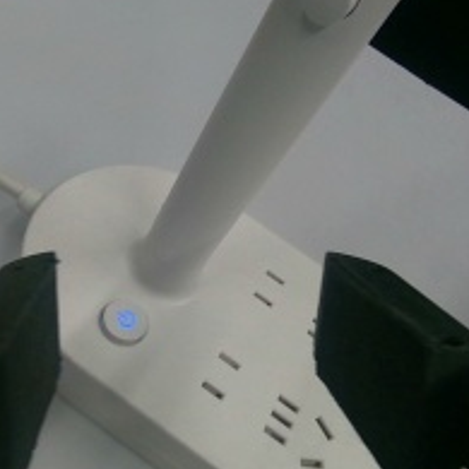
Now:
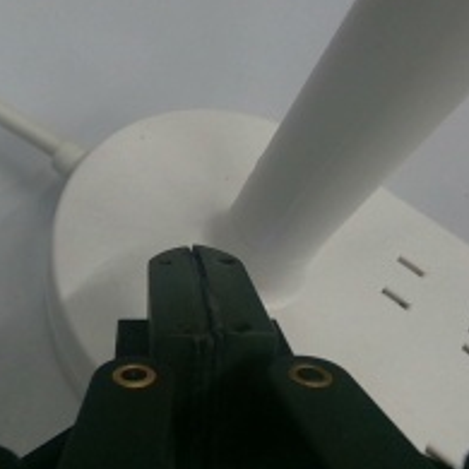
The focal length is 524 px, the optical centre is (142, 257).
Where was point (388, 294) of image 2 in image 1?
[258, 296]
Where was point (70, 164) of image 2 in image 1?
[32, 205]
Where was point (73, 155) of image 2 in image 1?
[33, 197]
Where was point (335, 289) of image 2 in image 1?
[221, 293]
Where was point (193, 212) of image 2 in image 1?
[121, 240]
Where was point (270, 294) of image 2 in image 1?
[175, 296]
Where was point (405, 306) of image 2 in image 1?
[269, 305]
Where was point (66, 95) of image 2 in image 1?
[24, 149]
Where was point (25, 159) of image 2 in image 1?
out of view
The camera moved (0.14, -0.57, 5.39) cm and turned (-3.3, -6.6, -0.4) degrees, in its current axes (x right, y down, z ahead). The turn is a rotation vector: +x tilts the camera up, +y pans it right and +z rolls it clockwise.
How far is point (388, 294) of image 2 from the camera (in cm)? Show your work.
Match in image 1: (258, 296)
Lens distortion: small
With the camera's turn undone = (258, 296) rotated by (3.3, 6.6, 0.4) degrees = (323, 268)
Disparity in x = 323 − 388 = -65 px
Pixels from centre = 323 − 142 = 181 px
Depth = (focal length × move right − pixels from centre × move ahead) ÷ disparity = (524 × 0.14 − 181 × 5.39) ÷ (-65) = (73.36 − 975.59) ÷ (-65) = -902.23 ÷ (-65) = 13.9 cm
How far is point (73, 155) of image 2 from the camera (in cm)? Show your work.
Match in image 1: (33, 197)
Lens distortion: small
With the camera's turn undone = (33, 197) rotated by (3.3, 6.6, 0.4) degrees = (95, 167)
Disparity in x = 95 − 73 = 22 px
Pixels from centre = 95 − 142 = -47 px
Depth = (focal length × move right − pixels from centre × move ahead) ÷ disparity = (524 × 0.14 − (-47) × 5.39) ÷ 22 = (73.36 − (-253.33)) ÷ 22 = 326.69 ÷ 22 = 14.8 cm
